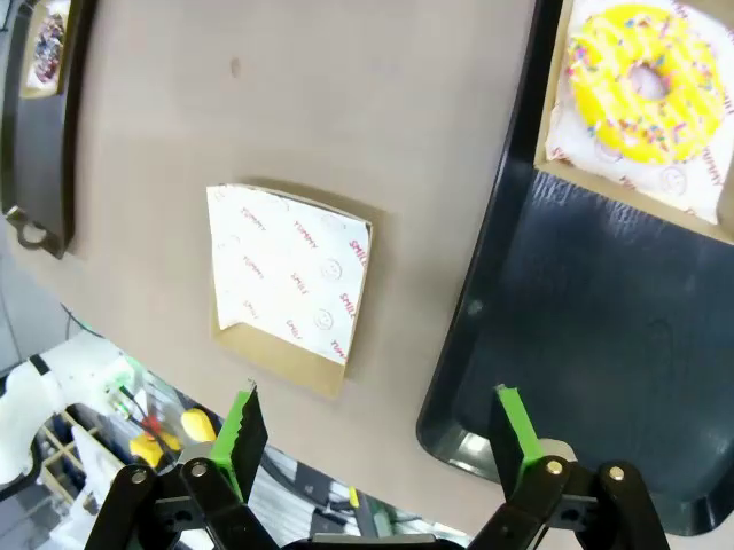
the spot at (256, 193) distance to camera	29 cm.
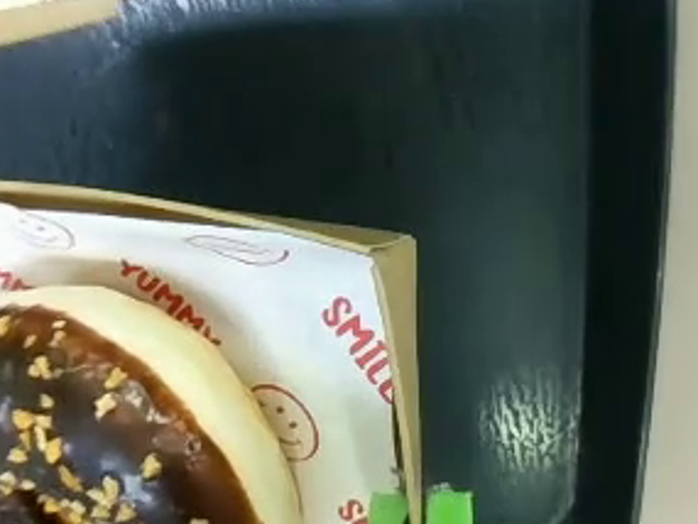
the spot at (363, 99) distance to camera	26 cm.
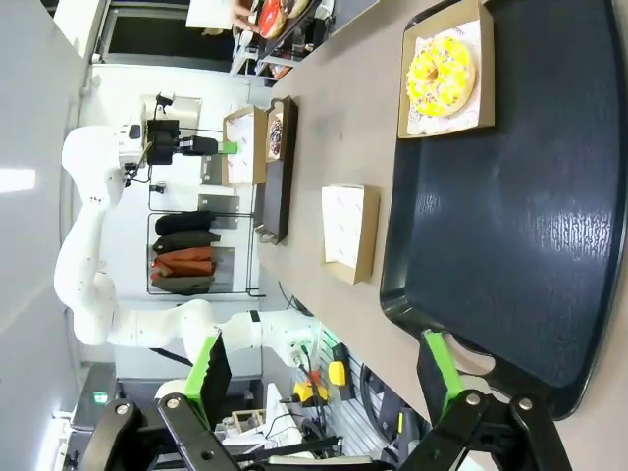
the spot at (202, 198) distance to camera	422 cm.
